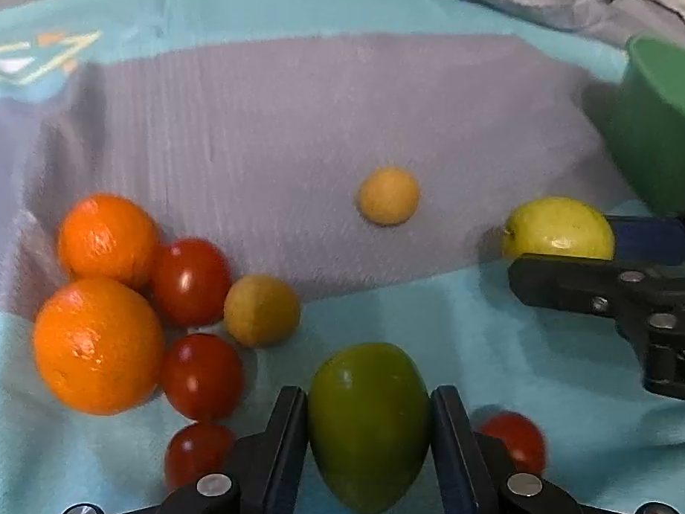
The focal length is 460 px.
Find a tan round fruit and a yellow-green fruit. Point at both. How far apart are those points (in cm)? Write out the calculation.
Tan round fruit: pixel (261, 312), depth ≈ 15.1 cm
Yellow-green fruit: pixel (550, 225), depth ≈ 15.5 cm
Offset across the image ≈ 10.6 cm
Depth offset = 15.5 - 15.1 = 0.4 cm
Straight-line distance = sqrt(offset across the image^2 + depth offset^2) = sqrt(10.6^2 + 0.4^2) = 10.6 cm
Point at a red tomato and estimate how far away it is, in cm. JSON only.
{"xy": [190, 272], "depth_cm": 14.9}
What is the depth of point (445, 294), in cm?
18.9
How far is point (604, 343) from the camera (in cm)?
17.8
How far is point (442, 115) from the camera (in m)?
0.24
